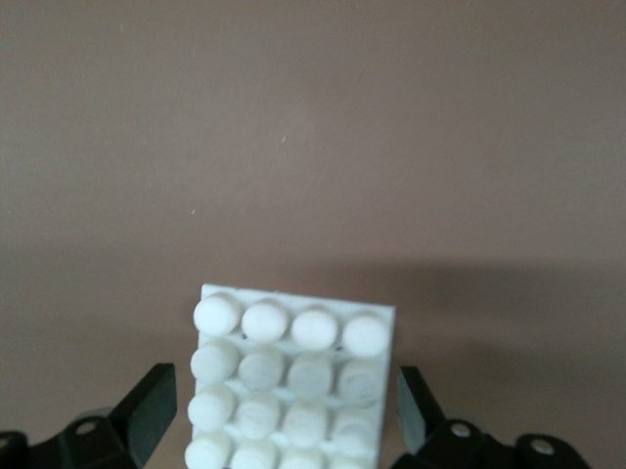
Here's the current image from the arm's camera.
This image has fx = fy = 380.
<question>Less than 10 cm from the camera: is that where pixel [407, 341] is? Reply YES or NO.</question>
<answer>NO</answer>
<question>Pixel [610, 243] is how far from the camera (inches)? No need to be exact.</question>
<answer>I'd say 9 in.</answer>
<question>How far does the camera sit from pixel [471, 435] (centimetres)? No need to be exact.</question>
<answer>10 cm or so.</answer>
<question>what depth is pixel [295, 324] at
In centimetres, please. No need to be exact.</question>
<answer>Its depth is about 23 cm.</answer>
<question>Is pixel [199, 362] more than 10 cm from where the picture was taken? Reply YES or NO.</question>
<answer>YES</answer>
